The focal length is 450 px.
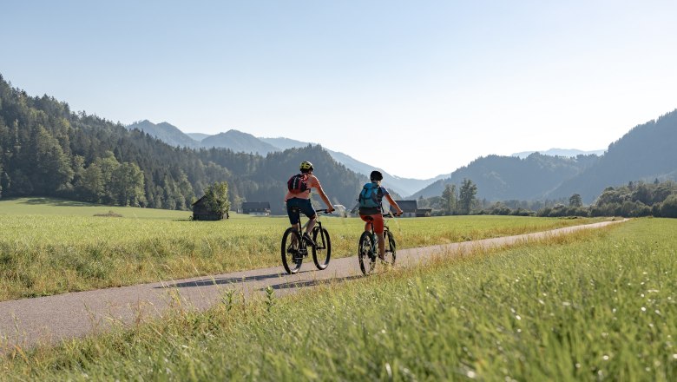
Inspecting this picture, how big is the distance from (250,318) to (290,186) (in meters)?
7.31

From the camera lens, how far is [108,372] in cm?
331

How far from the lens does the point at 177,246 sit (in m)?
15.6

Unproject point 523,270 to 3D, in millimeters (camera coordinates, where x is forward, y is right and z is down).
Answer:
(4312, 1789, 767)

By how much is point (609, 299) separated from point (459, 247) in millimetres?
10635

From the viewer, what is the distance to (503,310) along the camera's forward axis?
2330mm

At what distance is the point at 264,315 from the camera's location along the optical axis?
17.7ft

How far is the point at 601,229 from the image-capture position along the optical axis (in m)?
30.8

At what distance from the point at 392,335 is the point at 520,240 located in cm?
1780

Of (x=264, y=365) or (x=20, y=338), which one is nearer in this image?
(x=264, y=365)

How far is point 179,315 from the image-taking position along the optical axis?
5.93 metres

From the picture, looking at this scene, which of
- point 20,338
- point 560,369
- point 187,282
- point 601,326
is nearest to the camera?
point 560,369

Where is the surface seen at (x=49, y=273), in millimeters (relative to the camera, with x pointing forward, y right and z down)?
(11070, -7172, 2054)

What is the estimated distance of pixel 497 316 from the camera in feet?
7.77

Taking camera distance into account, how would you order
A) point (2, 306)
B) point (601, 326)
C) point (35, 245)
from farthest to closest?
point (35, 245)
point (2, 306)
point (601, 326)

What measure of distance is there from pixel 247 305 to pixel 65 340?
2.34 meters

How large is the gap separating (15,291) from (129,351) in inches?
286

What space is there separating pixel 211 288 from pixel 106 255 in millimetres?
4922

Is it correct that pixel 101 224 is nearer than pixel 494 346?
No

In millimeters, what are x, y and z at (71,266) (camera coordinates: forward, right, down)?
(11859, -7084, 1993)

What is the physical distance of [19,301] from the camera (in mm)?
9086

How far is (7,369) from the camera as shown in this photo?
4613mm

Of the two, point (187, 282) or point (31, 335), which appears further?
point (187, 282)
